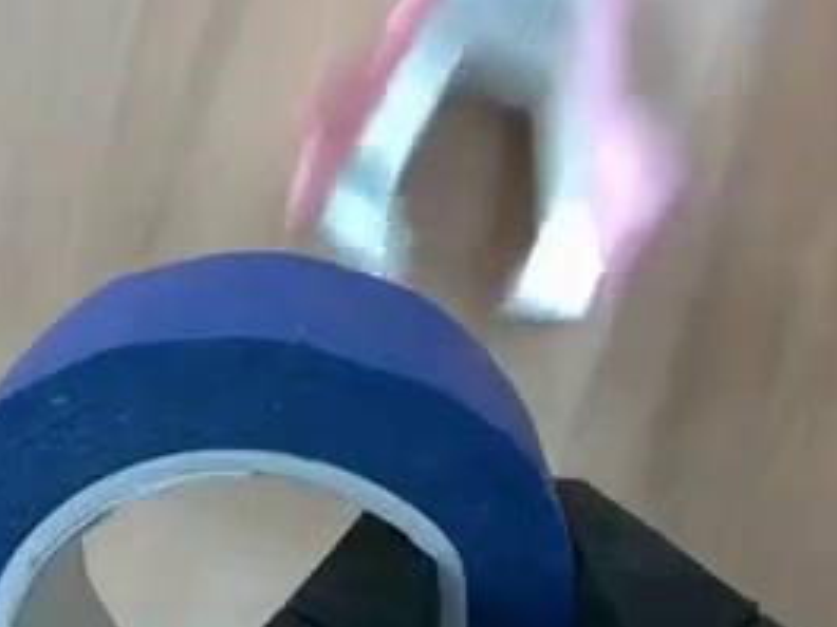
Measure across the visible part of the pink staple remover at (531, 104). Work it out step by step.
Physical size ~ 4.7 cm
Edges: (393, 11), (667, 195)
Size in pixels = sqrt((667 - 393)**2 + (195 - 11)**2) = 330 px
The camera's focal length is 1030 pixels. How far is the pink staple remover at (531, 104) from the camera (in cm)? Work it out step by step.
Distance from the camera = focal length * physical size / size in pixels = 1030 * 4.7 / 330 = 14.7 cm
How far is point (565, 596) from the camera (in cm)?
8.5
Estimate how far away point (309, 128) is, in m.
0.146
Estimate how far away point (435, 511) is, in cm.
8.4
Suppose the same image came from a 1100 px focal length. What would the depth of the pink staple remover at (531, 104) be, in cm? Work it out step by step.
Distance from the camera = focal length * physical size / size in pixels = 1100 * 4.7 / 330 = 15.7 cm
